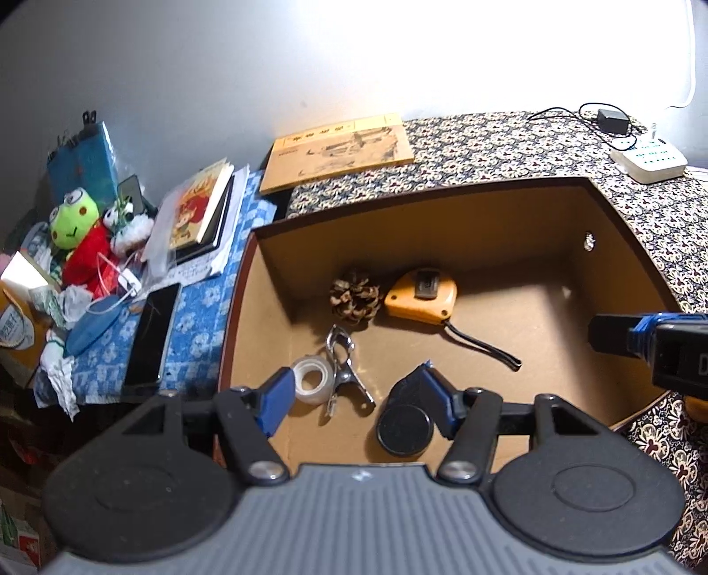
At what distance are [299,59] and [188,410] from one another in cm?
59.8

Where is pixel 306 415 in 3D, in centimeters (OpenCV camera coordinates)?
(-5.1, 10.7, 27.3)

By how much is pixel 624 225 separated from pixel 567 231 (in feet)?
0.274

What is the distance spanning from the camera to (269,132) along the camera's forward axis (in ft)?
1.899

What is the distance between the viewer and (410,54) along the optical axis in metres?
0.469

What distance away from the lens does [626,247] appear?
0.662 ft

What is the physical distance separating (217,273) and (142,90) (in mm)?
449

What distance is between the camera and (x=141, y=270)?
474 millimetres

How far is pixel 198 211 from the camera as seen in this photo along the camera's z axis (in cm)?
48.9

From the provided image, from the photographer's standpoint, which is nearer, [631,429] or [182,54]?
[631,429]

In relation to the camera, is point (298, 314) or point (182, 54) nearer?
point (298, 314)

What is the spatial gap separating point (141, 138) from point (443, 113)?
630mm

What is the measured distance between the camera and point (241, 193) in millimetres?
534

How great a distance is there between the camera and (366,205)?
26.4 cm

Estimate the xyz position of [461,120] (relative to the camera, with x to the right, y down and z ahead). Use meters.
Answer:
(0.181, -0.325, 0.538)

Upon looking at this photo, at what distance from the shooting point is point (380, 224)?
0.916ft

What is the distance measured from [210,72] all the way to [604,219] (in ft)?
2.129

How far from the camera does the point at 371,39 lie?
0.448 metres

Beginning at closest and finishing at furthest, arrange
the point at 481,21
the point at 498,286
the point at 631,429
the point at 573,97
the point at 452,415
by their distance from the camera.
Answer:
the point at 452,415 < the point at 631,429 < the point at 498,286 < the point at 481,21 < the point at 573,97

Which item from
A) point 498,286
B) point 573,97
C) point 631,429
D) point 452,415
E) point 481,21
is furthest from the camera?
point 573,97

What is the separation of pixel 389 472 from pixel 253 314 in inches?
8.50

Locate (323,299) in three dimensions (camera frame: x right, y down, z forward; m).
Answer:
(-0.042, 0.006, 0.343)

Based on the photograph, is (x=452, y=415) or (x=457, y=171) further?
(x=457, y=171)
